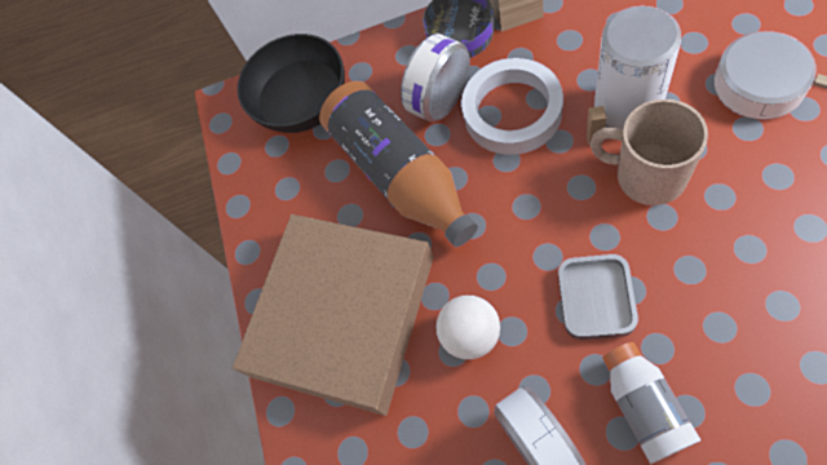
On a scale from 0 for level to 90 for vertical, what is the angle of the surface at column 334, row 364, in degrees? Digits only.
0
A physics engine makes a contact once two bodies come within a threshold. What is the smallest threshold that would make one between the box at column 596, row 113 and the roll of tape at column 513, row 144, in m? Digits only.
0.030
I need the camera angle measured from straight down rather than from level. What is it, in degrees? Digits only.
26
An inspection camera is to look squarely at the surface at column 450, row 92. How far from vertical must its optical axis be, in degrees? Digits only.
90
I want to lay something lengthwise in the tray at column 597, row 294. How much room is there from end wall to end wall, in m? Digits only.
0.066
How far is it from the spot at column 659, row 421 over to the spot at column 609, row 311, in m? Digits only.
0.113
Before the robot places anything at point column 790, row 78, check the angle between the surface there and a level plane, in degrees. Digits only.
0
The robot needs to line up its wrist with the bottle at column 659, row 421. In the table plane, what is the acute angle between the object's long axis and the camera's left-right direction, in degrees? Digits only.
68
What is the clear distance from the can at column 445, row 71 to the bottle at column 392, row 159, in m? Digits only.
0.012
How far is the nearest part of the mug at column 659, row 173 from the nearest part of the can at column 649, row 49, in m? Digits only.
0.010
